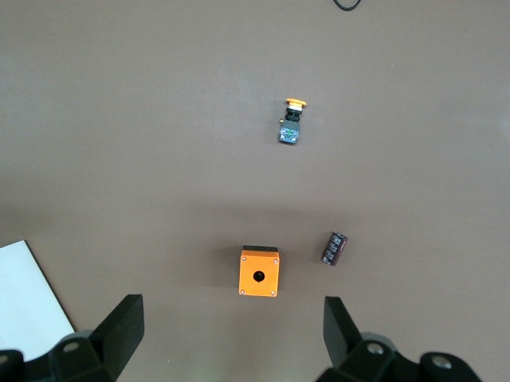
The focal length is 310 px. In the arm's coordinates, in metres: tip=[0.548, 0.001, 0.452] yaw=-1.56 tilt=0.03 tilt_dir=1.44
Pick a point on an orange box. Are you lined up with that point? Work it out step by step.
Orange box: at (259, 270)
Going straight down, the gripper lands at: (256, 196)
Offset right in the image ~ 0.006 m
Offset up in the image ~ -0.129 m
Image right, in the arm's axes = (cos(yaw), sin(yaw)) = (cos(-1.56), sin(-1.56)) = (0.011, -1.000)
Image up, in the arm's axes = (-sin(yaw), cos(yaw)) = (1.000, 0.011)
Move = offset right * image right + offset up * image up = 0.006 * (0.011, -1.000) + (-0.129) * (1.000, 0.011) = (-0.129, -0.007) m
Target = tip + move = (0.548, 0.001) + (-0.129, -0.007) = (0.419, -0.006) m
Length of the move = sqrt((-0.129)**2 + (-0.007)**2) = 0.129 m
Lined up (within 0.02 m)? 0.129 >= 0.02, so no
